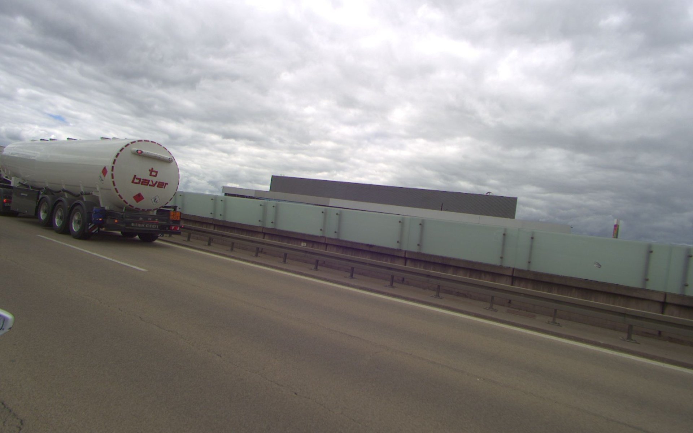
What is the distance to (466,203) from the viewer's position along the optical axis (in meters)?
72.6

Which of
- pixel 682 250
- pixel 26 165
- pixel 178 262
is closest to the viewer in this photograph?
pixel 682 250

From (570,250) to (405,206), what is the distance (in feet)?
228

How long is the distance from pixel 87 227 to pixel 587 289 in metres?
14.2

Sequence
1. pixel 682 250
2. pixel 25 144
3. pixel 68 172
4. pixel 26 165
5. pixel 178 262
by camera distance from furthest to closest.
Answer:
pixel 25 144 > pixel 26 165 > pixel 68 172 > pixel 178 262 > pixel 682 250

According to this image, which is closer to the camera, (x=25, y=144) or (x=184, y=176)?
(x=184, y=176)

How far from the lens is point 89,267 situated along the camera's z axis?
732 centimetres

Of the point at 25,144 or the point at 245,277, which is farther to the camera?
the point at 25,144

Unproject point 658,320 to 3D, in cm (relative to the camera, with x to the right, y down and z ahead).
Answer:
(591, 172, 678)

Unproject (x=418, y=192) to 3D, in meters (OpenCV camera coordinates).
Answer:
(15.19, -6.99, 76.72)

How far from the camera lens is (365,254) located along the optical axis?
38.1ft

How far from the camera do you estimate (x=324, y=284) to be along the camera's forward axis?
30.4 ft

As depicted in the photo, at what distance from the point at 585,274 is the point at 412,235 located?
4.46 meters

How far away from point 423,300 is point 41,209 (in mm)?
13692

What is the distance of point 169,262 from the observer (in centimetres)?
945

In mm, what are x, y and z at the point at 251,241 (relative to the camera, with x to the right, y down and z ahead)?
(-3424, 509, 12567)

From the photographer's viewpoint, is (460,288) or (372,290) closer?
(460,288)

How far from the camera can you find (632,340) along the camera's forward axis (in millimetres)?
7106

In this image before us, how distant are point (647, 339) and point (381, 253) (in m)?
6.63

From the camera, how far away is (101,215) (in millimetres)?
10760

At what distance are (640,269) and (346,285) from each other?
6809 mm

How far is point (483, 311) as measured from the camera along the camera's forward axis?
8057mm

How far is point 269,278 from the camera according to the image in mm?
9026
